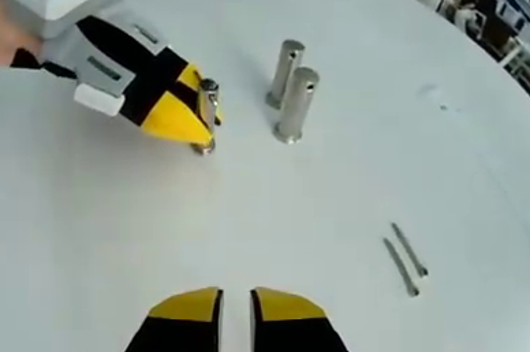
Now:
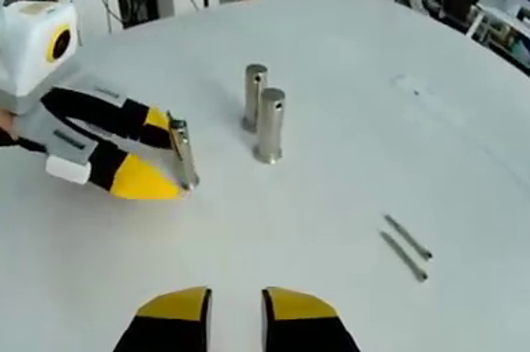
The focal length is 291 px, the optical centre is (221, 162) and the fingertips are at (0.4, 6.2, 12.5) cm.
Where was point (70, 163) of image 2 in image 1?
[101, 93]
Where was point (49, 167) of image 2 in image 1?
[78, 94]
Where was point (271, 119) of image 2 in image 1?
[299, 99]
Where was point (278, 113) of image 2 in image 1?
[308, 94]
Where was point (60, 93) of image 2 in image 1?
[96, 22]
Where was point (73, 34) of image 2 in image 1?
out of view
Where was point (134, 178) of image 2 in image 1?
[168, 118]
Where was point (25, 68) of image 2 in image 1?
out of view
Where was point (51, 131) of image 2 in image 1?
[84, 57]
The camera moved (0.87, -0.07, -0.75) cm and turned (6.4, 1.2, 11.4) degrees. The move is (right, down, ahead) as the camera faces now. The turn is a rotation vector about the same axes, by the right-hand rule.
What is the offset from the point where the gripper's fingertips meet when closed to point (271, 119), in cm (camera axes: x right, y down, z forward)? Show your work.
Match in image 1: (299, 99)
Lens distortion: too large to triangulate
Depth ≈ 22.1 cm
Right of the camera = (x - centre x) * depth / focal length = (271 - 221) * 22.1 / 291 = 3.8 cm
Down from the camera = (y - centre y) * depth / focal length = (119 - 162) * 22.1 / 291 = -3.3 cm
From the fingertips = (right, down, depth) - fingertips = (3.8, -3.3, 22.1) - (0.4, 6.2, 12.5) = (3.4, -9.5, 9.6) cm
If I closed now, would that point be between the fingertips? no
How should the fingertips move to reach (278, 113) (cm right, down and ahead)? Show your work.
Match in image 1: (308, 94)
Lens distortion: too large to triangulate
Depth ≈ 21.7 cm
Right of the camera = (x - centre x) * depth / focal length = (278 - 221) * 21.7 / 291 = 4.3 cm
Down from the camera = (y - centre y) * depth / focal length = (113 - 162) * 21.7 / 291 = -3.7 cm
From the fingertips = (right, down, depth) - fingertips = (4.3, -3.7, 21.7) - (0.4, 6.2, 12.5) = (3.9, -9.9, 9.2) cm
If I closed now, would that point be between the fingertips? no
